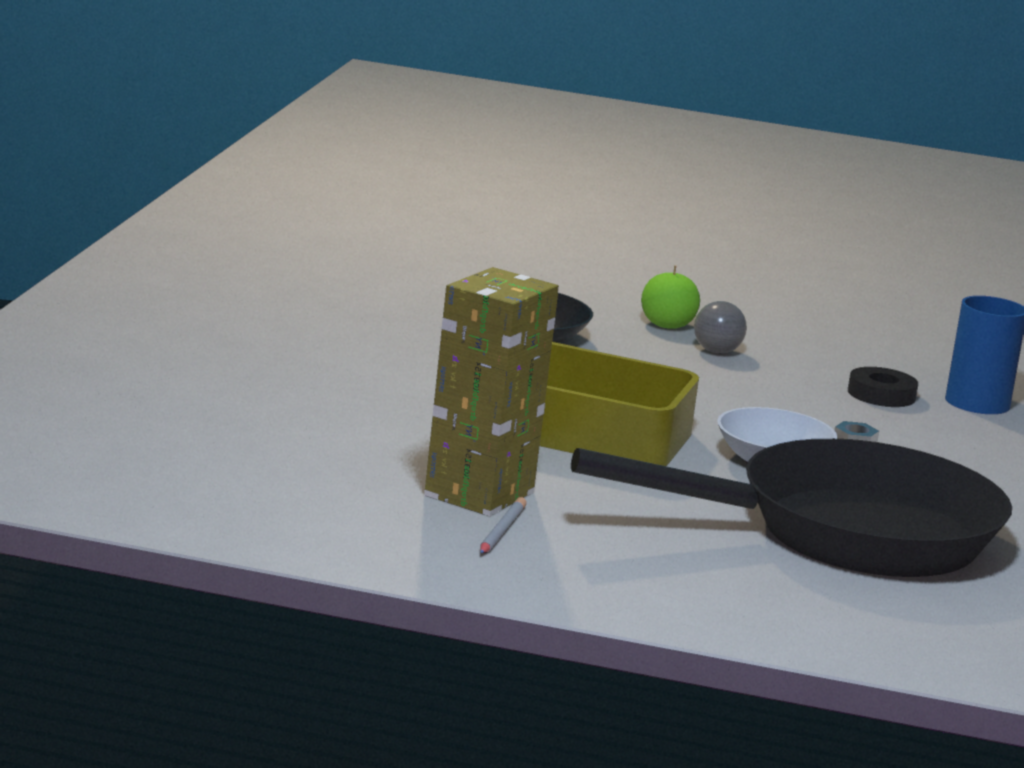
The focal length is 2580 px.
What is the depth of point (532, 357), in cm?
226.0
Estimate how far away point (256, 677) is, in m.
3.534
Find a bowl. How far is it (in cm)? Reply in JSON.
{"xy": [767, 428], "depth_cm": 251.7}
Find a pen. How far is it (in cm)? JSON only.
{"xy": [503, 525], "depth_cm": 222.9}
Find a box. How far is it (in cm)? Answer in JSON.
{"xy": [490, 390], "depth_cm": 223.6}
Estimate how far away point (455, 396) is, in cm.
225.6
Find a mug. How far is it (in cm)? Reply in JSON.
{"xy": [985, 355], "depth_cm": 265.8}
